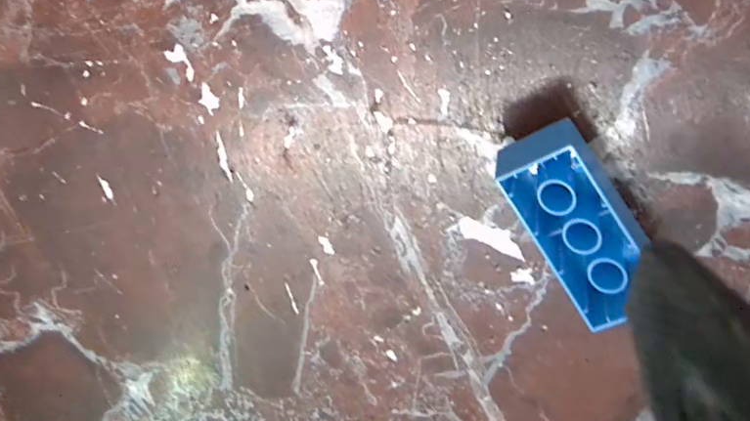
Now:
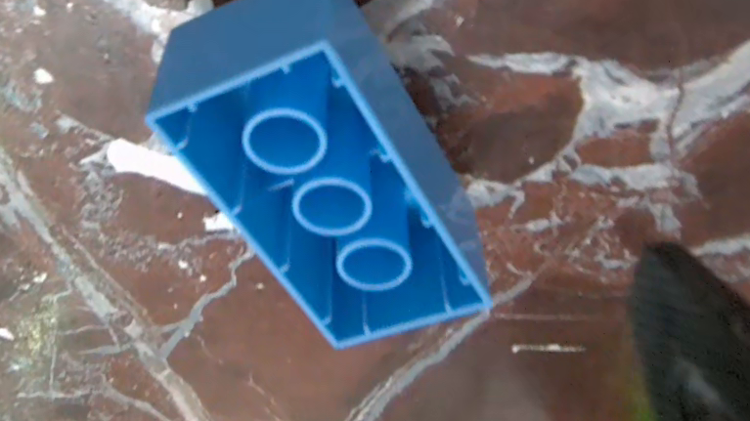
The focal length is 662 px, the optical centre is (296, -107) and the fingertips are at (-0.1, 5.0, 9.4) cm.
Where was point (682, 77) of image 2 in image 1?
out of view
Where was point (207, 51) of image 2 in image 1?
[515, 156]
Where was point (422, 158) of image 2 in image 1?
[628, 219]
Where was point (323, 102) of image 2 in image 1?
[573, 177]
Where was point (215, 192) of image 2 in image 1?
[524, 231]
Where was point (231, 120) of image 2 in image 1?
[531, 185]
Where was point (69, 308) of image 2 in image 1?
[431, 336]
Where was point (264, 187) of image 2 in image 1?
[548, 223]
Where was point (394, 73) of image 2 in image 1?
[609, 181]
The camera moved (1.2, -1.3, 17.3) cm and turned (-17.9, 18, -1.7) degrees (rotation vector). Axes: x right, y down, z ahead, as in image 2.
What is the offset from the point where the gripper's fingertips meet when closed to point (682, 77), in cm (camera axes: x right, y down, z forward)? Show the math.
In image 1: out of view, so can't triangulate
Depth ~ 12.2 cm
Right of the camera ~ 7.1 cm
Down from the camera ~ 3.2 cm
Offset = (right, down, depth) - fingertips = (7.1, 3.2, 12.2) - (-0.1, 5.0, 9.4) = (7.2, -1.8, 2.8) cm
Would the fingertips close on that exact spot? no
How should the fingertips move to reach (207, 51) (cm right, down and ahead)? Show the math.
In image 1: (515, 156)
Lens distortion: small, but non-square pixels can throw off triangulation
Depth ~ 10.3 cm
Right of the camera ~ -1.4 cm
Down from the camera ~ 2.3 cm
Offset = (right, down, depth) - fingertips = (-1.4, 2.3, 10.3) - (-0.1, 5.0, 9.4) = (-1.3, -2.7, 0.9) cm
Would the fingertips close on that exact spot? no
